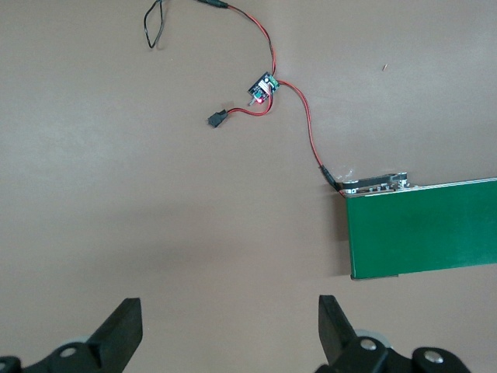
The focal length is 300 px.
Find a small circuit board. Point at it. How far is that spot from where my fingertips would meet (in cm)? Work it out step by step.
Where the fingertips would meet: at (232, 303), depth ≈ 16.4 cm
Small circuit board: at (266, 85), depth ≈ 54.9 cm
Ahead = object depth - fingertip depth = 54.9 - 16.4 = 38.5 cm
Right of the fingertips ≈ 3.9 cm
Down from the fingertips ≈ -25.2 cm
Straight-line distance = √(ahead² + right² + down²) = √(38.5² + 3.9² + (-25.2)²) = 46.2 cm
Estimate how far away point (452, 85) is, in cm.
55.1
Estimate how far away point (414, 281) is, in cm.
60.5
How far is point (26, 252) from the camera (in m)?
0.615
